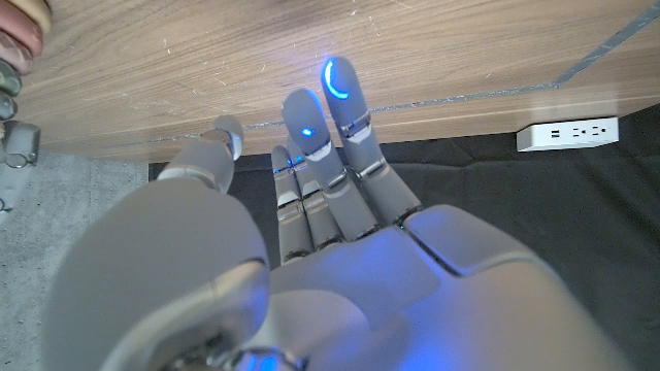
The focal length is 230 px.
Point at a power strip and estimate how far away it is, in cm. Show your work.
Pixel: (588, 133)
Opposite edges: (566, 122), (568, 148)
Apparent size = √((568 - 566)² + (148 - 122)²) = 26 px
Actual size ≈ 5.0 cm
Distance = focal length × actual size / apparent size = 230 × 5.0 / 26 = 44.2 cm
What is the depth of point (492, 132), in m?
0.545
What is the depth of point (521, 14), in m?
0.198
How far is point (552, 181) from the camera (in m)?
0.528
